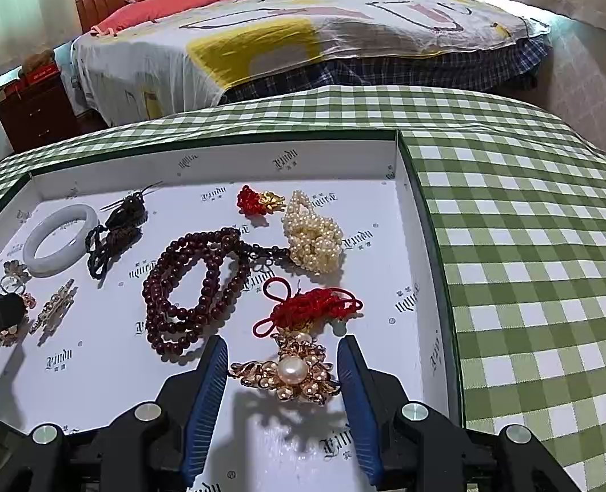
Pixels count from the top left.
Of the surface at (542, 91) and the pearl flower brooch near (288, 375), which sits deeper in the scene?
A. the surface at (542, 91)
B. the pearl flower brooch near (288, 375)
A.
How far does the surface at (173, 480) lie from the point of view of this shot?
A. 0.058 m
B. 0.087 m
A.
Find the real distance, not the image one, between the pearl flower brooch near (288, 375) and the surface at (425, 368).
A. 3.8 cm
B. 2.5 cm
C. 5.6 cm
C.
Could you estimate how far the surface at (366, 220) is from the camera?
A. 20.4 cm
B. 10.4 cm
A.
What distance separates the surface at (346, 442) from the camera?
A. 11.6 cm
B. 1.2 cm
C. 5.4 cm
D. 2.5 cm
A.
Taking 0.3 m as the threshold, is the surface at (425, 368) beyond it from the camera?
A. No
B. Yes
A.
